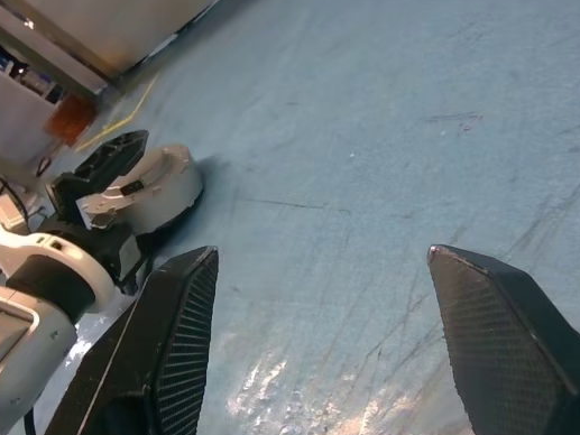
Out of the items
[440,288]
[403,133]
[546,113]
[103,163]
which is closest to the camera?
[440,288]

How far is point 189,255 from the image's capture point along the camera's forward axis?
0.09 meters

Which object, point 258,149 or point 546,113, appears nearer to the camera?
point 546,113

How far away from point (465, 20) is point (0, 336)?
0.30 metres

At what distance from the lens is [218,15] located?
67.7 cm

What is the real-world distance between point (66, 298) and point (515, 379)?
262 millimetres

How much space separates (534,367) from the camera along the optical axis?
6.6 centimetres

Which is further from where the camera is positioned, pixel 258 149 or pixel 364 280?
pixel 258 149

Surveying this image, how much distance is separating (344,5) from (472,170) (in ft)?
0.79

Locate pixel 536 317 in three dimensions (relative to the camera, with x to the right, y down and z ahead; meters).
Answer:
(0.038, 0.016, 0.070)

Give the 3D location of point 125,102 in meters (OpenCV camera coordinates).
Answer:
(-0.315, -0.220, 0.825)

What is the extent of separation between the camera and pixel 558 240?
0.15 meters

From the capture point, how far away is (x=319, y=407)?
18.2 centimetres

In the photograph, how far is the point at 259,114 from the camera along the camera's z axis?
1.229 feet

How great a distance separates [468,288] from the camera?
0.09m

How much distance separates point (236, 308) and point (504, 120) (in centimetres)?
16.8

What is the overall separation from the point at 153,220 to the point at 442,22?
0.780 ft

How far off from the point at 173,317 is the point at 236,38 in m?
0.53

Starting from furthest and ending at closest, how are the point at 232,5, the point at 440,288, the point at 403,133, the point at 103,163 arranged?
the point at 232,5 > the point at 103,163 > the point at 403,133 > the point at 440,288

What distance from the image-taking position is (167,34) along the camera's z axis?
80.7cm

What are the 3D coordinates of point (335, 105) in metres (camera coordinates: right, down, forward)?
(0.030, -0.074, 0.294)

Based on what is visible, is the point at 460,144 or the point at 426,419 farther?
the point at 460,144

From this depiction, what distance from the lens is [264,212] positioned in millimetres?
290
